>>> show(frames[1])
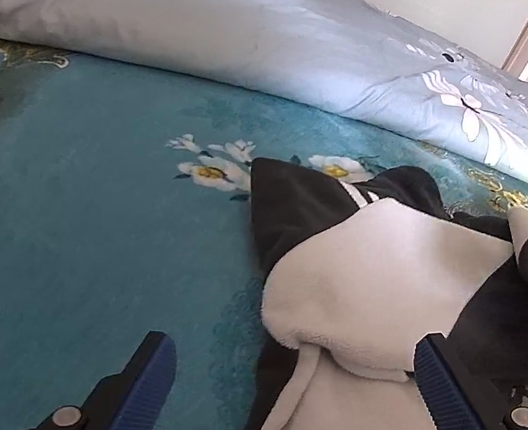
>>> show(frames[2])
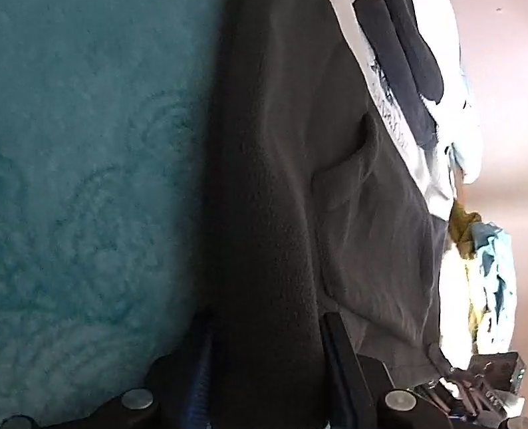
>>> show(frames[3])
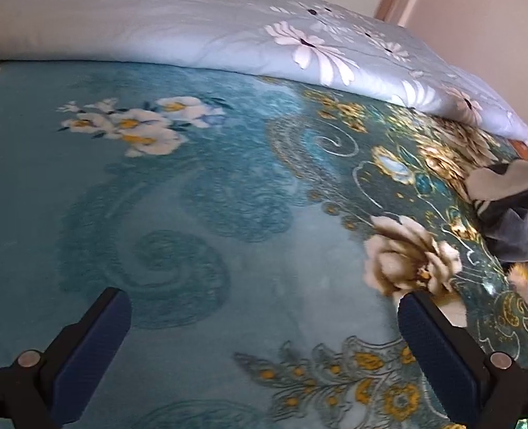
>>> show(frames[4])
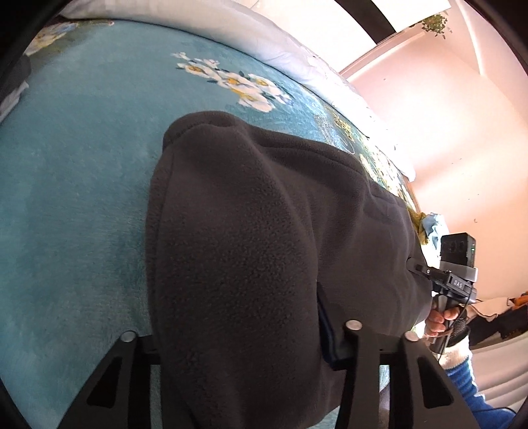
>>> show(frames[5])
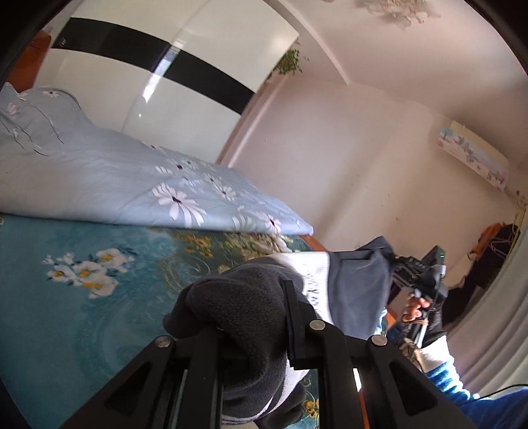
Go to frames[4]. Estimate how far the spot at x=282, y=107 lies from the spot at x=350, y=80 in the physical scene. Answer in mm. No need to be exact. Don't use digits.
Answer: Three thousand five hundred fifty-seven millimetres.
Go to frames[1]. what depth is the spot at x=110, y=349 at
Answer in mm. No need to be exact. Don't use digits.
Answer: Two hundred seven millimetres.
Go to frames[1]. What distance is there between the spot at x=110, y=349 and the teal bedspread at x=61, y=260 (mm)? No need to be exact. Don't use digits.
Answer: Seventy-five millimetres.
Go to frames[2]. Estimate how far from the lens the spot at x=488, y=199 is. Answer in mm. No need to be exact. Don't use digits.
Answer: Two thousand two hundred two millimetres.
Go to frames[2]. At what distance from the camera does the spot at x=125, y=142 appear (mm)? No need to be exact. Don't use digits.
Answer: Ninety-five millimetres.
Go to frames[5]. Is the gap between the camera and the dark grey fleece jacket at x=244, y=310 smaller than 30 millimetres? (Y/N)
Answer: N.
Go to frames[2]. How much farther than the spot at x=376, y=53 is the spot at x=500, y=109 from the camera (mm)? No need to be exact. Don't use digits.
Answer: Two thousand sixty-two millimetres.
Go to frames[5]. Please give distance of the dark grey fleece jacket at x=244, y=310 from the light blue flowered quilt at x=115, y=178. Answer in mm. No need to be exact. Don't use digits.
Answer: Seven hundred sixteen millimetres.
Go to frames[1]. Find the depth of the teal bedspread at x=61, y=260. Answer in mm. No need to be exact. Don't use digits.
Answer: Two hundred forty millimetres.
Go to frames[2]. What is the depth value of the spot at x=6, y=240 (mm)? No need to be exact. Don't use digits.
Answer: Sixty-seven millimetres.
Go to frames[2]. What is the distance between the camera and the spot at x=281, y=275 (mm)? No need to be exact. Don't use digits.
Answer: One hundred five millimetres.
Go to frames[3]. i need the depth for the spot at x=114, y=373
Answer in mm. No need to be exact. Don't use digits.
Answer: One hundred ninety-five millimetres.
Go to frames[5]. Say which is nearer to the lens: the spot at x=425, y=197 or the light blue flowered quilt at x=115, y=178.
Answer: The light blue flowered quilt at x=115, y=178.
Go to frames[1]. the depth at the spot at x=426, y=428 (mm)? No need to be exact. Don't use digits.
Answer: Two hundred millimetres.
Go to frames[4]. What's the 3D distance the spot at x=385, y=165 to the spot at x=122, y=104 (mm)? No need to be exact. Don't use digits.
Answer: Eight hundred sixty-one millimetres.
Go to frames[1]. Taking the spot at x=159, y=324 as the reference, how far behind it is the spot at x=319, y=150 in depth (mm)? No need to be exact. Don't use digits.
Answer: Two hundred eight millimetres.
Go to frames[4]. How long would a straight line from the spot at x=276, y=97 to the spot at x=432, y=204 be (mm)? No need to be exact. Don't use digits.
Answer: Two thousand one hundred ninety-six millimetres.
